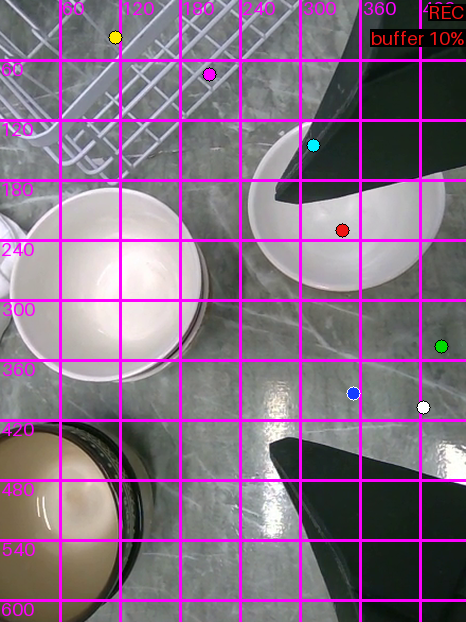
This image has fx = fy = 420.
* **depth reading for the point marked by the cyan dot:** 103 mm
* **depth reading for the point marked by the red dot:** 298 mm
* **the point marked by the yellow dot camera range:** 390 mm
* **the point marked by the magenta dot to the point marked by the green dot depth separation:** 81 mm
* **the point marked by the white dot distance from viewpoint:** 273 mm
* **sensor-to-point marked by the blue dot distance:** 285 mm
